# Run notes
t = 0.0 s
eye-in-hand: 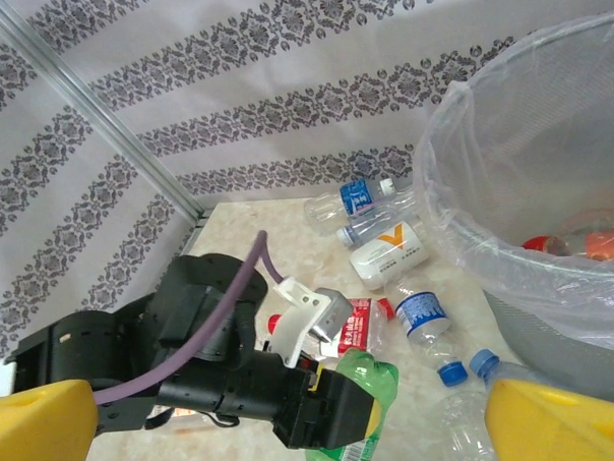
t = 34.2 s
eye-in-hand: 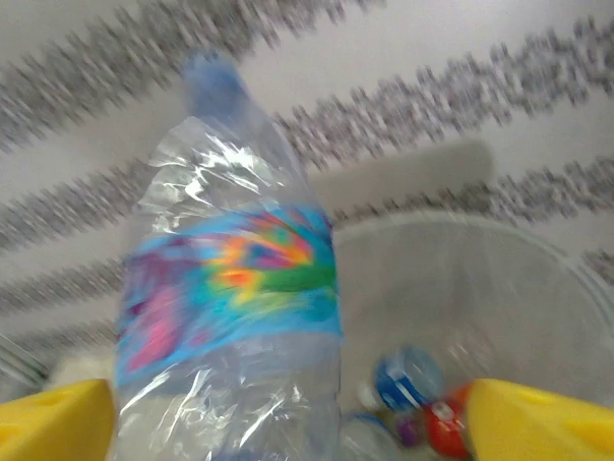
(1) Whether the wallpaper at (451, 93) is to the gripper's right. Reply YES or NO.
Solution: YES.
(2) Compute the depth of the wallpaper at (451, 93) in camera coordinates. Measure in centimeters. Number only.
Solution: 36.1
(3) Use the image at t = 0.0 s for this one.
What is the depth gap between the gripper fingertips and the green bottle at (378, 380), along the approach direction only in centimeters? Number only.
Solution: 21.7
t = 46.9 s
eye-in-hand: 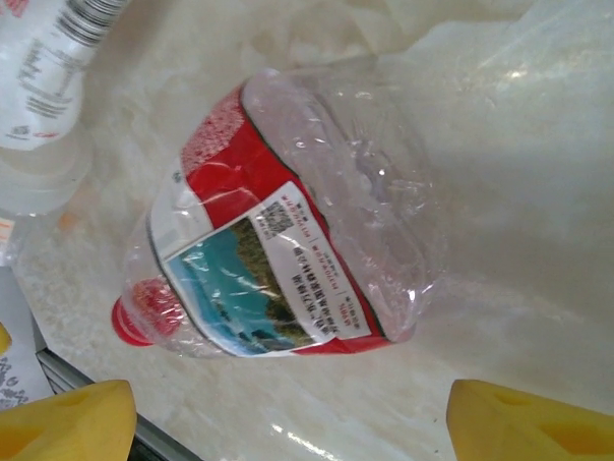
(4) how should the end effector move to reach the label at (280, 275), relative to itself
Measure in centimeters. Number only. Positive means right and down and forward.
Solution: (-0.3, -1.3, 3.5)
